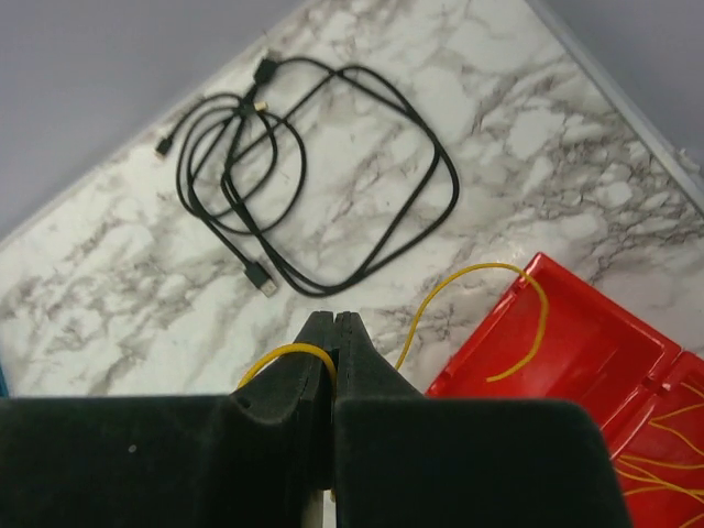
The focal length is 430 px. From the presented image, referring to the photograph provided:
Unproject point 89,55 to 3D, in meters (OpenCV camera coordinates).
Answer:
(-0.269, -0.214, 0.433)

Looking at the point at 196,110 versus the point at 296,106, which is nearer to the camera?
the point at 296,106

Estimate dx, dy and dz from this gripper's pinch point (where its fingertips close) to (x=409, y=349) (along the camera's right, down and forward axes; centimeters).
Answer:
(6.1, 6.4, 28.5)

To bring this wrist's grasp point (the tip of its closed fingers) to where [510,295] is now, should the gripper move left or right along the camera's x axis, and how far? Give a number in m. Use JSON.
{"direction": "right", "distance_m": 0.129}

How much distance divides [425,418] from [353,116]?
18.70 inches

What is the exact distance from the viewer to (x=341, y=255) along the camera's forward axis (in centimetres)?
46.2

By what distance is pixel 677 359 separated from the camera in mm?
306

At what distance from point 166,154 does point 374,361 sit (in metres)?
0.524

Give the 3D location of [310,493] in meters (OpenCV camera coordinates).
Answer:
(-0.007, 0.035, 0.066)

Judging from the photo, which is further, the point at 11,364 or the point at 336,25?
the point at 11,364

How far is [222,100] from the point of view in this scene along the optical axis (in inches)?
20.43

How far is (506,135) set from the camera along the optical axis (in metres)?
0.430

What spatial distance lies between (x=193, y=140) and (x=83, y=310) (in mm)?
260

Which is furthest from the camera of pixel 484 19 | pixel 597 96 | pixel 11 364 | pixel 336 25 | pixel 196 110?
pixel 11 364

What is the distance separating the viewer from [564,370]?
392 mm

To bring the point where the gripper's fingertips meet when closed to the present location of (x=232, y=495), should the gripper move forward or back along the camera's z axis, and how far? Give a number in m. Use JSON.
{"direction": "back", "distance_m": 0.113}

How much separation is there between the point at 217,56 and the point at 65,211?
29.0 centimetres

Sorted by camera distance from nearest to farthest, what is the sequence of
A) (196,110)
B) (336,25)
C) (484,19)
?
(484,19)
(336,25)
(196,110)

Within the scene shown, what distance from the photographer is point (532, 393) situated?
15.67 inches

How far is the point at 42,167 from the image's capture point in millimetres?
527

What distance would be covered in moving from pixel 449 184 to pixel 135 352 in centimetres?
41.5

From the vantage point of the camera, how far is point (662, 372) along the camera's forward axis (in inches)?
12.07

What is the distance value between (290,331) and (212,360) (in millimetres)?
102

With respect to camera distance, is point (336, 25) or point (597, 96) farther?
point (336, 25)

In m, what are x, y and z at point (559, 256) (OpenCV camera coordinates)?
(0.193, -0.009, 0.406)

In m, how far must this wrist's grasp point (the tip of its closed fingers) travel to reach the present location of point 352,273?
0.305

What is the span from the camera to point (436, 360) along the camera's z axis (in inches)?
16.80
